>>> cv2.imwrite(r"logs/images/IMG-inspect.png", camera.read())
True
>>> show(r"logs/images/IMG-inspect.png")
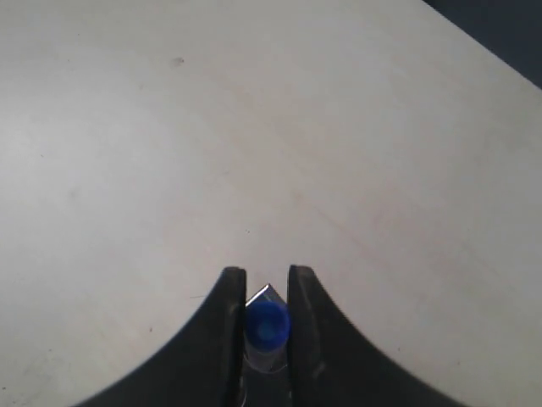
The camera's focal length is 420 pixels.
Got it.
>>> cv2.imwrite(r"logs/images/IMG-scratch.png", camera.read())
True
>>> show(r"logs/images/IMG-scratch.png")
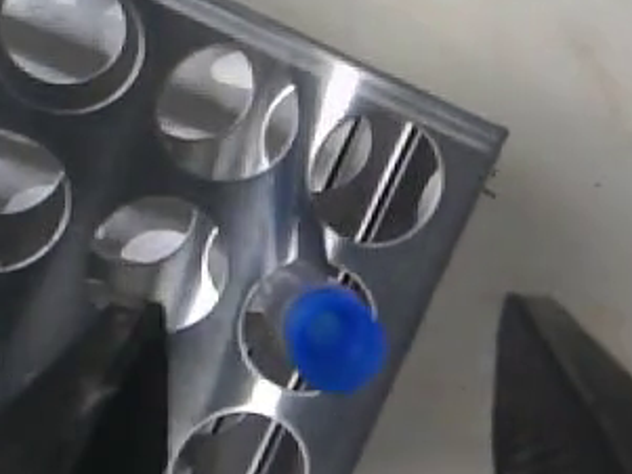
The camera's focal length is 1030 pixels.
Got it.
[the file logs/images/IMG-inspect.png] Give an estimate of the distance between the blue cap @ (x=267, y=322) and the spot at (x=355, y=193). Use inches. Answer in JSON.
{"estimate_in": 7.5}

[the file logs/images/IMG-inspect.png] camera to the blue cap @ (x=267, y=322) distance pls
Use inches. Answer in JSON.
{"estimate_in": 4.1}

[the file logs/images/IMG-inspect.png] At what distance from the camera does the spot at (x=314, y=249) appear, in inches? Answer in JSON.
{"estimate_in": 10.5}

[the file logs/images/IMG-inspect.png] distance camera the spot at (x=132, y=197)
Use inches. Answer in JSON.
{"estimate_in": 10.7}

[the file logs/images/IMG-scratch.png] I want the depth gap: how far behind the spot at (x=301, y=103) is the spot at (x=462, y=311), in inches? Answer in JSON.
{"estimate_in": 4.4}

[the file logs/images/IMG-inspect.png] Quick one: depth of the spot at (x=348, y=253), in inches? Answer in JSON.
{"estimate_in": 10.6}

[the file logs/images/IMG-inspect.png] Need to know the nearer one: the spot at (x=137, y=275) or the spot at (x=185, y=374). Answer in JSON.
{"estimate": "spot at (x=185, y=374)"}

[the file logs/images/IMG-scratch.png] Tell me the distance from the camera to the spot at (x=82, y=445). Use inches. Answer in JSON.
{"estimate_in": 3.4}

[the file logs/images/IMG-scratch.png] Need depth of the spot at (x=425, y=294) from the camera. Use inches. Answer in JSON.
{"estimate_in": 6.7}

